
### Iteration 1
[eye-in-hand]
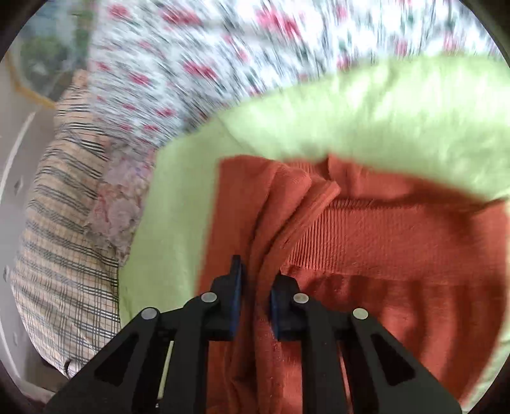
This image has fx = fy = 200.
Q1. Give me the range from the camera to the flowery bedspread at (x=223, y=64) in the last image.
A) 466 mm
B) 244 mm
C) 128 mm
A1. B) 244 mm

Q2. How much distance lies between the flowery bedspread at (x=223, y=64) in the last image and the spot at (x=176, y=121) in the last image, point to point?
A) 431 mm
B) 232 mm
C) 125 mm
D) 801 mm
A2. B) 232 mm


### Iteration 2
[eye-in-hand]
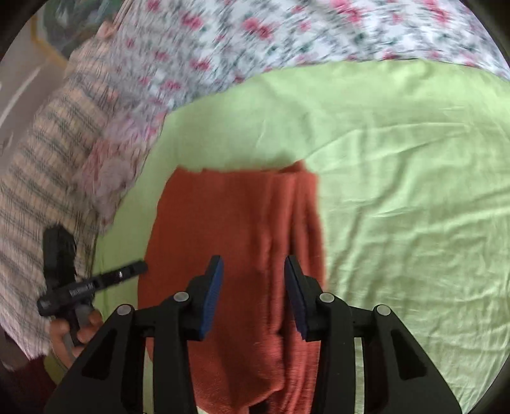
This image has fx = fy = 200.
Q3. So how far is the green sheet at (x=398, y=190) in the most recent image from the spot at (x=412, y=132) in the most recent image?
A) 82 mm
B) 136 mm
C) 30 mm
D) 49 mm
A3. A) 82 mm

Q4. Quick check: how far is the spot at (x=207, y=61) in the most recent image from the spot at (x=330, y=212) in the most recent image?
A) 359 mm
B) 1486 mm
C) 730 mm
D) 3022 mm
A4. A) 359 mm

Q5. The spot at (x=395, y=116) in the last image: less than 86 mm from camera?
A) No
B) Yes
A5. A) No

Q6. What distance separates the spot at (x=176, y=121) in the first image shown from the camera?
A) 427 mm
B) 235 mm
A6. A) 427 mm

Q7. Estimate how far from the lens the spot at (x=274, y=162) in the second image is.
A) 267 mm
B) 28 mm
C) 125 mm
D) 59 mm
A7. A) 267 mm

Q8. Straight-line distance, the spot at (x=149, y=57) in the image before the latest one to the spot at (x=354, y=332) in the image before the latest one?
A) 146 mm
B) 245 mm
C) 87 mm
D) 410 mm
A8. D) 410 mm

